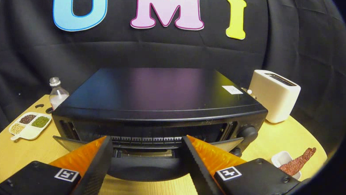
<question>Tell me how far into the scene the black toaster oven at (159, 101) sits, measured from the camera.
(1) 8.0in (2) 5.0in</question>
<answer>1</answer>
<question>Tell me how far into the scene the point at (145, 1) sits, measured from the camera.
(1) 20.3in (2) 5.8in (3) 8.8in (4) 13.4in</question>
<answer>1</answer>
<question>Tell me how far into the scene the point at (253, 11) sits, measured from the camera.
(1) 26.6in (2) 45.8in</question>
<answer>1</answer>
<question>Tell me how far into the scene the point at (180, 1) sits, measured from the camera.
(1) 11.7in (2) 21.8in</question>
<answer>2</answer>
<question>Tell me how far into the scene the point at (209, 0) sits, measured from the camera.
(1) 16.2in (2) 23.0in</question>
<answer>2</answer>
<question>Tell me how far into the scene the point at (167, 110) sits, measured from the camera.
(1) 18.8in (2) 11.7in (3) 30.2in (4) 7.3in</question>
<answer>4</answer>
